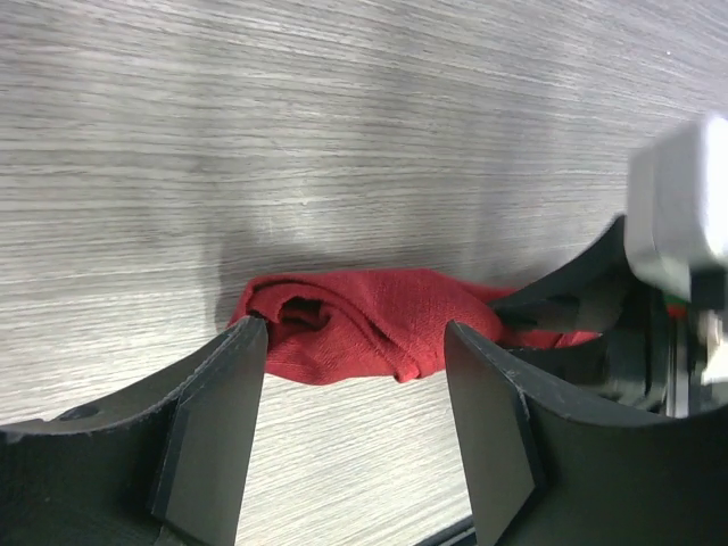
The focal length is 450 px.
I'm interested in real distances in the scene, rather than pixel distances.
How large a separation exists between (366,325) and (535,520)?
12.0 cm

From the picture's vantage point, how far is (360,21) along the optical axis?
0.628 ft

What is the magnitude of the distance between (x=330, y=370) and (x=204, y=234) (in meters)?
0.077

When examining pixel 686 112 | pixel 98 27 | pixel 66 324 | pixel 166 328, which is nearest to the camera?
pixel 98 27

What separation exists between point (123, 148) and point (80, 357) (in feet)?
0.268

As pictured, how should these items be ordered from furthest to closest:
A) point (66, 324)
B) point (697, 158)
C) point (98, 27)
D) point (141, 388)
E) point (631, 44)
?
point (631, 44) > point (66, 324) > point (98, 27) > point (697, 158) > point (141, 388)

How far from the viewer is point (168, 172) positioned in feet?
0.554

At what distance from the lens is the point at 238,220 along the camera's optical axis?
7.42 inches

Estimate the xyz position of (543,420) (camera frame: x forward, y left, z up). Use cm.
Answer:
(7.2, -2.9, -2.3)

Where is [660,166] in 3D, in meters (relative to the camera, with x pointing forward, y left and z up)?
(0.120, -0.080, 0.030)

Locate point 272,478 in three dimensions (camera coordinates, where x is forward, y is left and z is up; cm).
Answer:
(24.1, 5.0, -11.0)

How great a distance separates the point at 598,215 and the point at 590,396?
0.294 meters

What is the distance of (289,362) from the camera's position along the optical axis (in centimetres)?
18.8

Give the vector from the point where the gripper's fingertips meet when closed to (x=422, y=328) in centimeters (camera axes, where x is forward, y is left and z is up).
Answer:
(5.4, -2.9, -0.6)

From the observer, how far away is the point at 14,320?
15.6cm

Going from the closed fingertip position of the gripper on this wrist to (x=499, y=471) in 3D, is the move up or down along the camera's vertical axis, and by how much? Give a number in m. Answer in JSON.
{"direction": "down", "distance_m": 0.022}

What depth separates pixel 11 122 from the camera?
0.459 ft

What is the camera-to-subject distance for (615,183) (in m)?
0.336

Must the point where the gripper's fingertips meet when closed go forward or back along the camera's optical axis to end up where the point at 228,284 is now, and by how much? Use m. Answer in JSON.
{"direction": "forward", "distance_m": 0.045}

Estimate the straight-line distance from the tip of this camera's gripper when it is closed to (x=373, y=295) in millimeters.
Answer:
53

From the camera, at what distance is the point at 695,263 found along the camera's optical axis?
0.343 ft

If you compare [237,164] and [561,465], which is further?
[237,164]

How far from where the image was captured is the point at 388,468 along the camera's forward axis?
11.46 inches

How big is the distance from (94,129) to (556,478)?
0.169 meters

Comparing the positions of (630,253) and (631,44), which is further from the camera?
(631,44)

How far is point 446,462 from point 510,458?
0.859 feet
